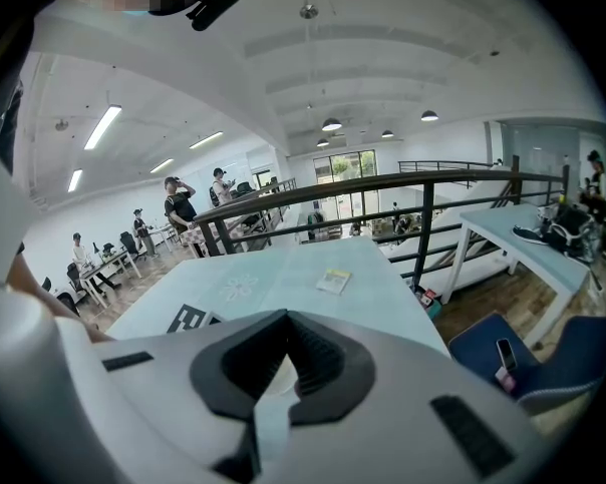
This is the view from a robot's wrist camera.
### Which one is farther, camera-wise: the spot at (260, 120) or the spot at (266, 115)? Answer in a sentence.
The spot at (266, 115) is further.

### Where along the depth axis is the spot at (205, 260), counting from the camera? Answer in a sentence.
It's 82 cm away.

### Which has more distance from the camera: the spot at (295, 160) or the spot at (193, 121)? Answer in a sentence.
The spot at (295, 160) is further away.

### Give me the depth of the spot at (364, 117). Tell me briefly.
Around 448 cm.

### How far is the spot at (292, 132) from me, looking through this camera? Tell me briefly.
Roughly 504 cm.

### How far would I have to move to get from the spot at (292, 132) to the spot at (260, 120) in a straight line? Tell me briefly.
About 331 cm, straight-line.

